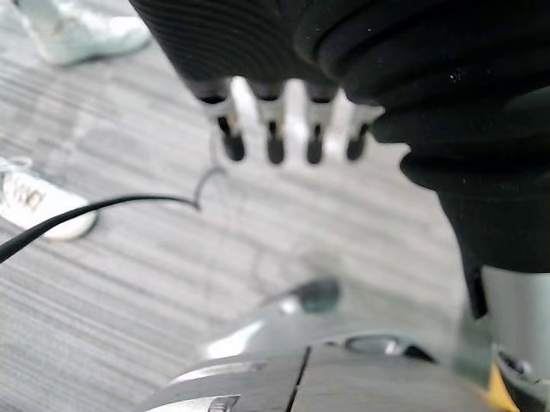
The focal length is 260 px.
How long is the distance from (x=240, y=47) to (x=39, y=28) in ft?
2.539

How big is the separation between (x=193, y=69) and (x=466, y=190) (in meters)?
0.123

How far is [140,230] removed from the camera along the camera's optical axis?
0.528m

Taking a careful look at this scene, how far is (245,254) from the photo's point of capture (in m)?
0.538

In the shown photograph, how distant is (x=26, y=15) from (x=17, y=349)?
2.241ft

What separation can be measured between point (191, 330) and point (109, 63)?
668 millimetres

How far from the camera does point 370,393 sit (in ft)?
0.550

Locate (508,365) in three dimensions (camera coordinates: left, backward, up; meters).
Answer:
(-0.119, -0.133, -0.080)

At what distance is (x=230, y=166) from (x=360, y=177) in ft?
1.005

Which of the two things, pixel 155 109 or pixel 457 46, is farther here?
pixel 155 109

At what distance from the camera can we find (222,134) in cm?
18.6

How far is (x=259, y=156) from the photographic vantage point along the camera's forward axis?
0.616 m

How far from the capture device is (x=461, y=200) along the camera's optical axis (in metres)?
0.092

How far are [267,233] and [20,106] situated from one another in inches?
25.21

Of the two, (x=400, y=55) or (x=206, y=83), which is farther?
(x=206, y=83)

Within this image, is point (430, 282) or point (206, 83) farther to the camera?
point (430, 282)

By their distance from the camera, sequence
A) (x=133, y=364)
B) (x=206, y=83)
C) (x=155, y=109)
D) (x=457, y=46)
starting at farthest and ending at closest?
(x=155, y=109) > (x=133, y=364) > (x=206, y=83) > (x=457, y=46)

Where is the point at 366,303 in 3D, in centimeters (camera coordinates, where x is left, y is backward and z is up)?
(-17.2, -52.2, -18.3)

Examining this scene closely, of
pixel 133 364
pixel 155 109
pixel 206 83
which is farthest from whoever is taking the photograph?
pixel 155 109

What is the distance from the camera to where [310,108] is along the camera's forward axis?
0.563 feet

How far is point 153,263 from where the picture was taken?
20.09 inches

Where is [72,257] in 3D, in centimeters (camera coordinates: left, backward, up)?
(40.4, -49.7, -8.5)

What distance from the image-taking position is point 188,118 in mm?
626
